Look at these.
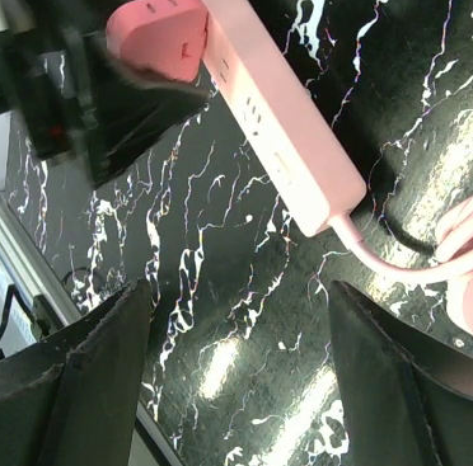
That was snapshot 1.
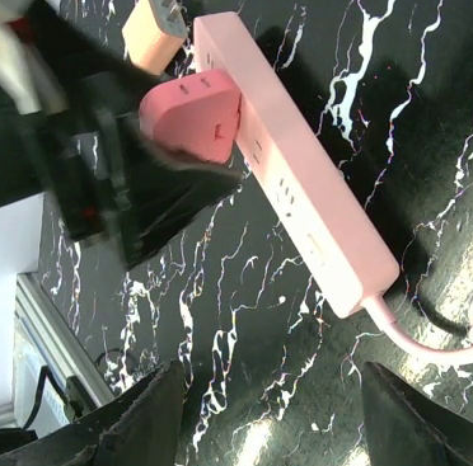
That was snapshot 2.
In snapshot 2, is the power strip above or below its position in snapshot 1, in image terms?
below
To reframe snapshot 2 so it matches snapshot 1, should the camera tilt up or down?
down
